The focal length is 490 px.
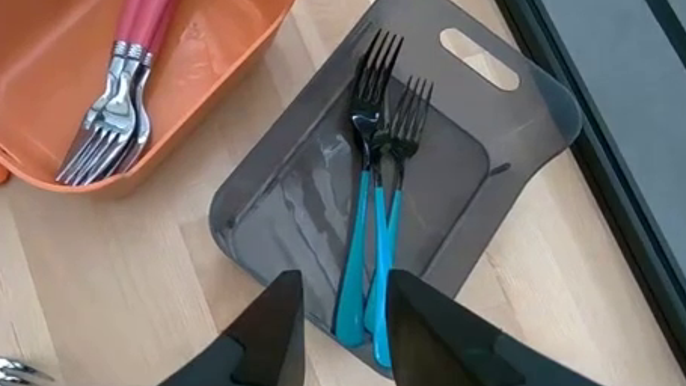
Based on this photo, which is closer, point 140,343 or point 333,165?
point 140,343

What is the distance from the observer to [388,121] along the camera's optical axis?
0.341 meters

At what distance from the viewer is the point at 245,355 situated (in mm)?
66

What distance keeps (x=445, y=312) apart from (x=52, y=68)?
32.0 centimetres

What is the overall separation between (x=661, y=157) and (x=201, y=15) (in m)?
1.536

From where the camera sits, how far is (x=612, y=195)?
1.210ft

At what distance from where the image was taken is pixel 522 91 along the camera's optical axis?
0.317 metres

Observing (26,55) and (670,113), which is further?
(670,113)

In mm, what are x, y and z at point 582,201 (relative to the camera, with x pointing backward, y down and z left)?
(-379, 7, -174)

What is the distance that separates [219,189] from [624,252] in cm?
29.3

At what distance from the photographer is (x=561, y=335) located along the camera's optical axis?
1.138 feet

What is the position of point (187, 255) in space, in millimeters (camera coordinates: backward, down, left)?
(-300, 39, 98)

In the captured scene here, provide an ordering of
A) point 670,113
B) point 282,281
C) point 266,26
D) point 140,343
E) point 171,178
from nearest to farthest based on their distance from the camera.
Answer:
point 282,281, point 140,343, point 171,178, point 266,26, point 670,113

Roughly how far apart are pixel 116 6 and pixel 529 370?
35.1cm

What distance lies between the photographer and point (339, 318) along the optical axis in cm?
30.4

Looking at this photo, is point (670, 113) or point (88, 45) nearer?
point (88, 45)

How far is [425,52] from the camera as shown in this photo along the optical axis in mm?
328

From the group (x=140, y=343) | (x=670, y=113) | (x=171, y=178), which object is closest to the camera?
(x=140, y=343)

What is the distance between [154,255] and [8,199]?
96mm

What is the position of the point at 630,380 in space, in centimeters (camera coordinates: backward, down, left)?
(-35.1, 13.0, -19.7)

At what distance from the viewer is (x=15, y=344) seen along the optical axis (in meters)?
0.263

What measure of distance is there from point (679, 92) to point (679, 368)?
1492mm

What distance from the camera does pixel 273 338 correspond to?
0.235 ft
